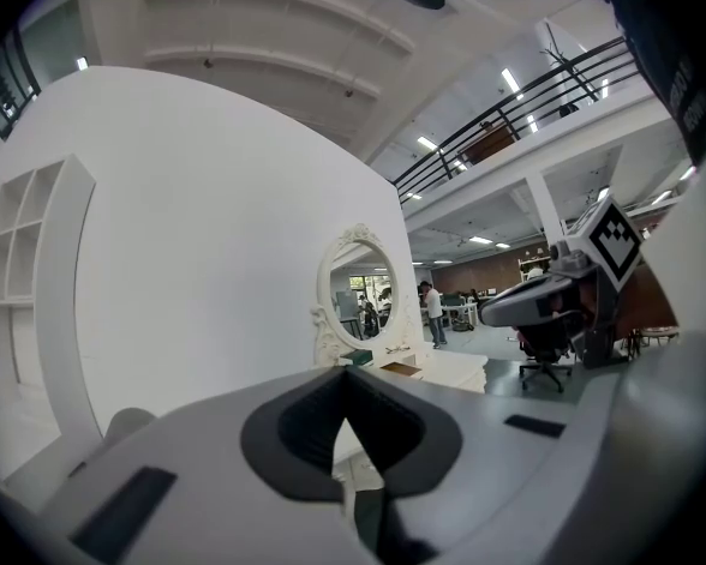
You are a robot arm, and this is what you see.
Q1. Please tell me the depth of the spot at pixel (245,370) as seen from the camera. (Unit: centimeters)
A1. The spot at pixel (245,370) sits about 67.1 cm away.

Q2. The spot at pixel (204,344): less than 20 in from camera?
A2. no

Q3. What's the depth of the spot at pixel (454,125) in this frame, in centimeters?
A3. 391.4 cm from the camera.

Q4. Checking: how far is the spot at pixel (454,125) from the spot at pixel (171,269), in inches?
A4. It comes to 265.9 in.

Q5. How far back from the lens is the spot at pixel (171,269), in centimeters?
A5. Maybe 55.8 cm.

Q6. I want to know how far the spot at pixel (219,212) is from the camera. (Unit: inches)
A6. About 27.2 in from the camera.

